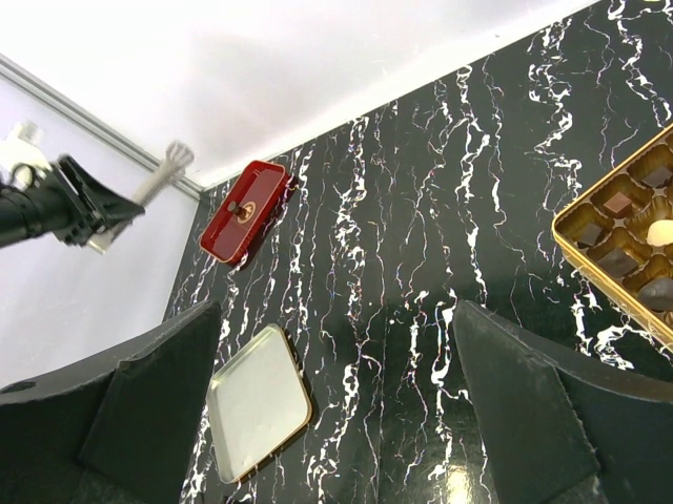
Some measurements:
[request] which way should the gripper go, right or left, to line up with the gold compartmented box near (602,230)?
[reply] right
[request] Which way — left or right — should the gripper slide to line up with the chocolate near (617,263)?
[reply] right
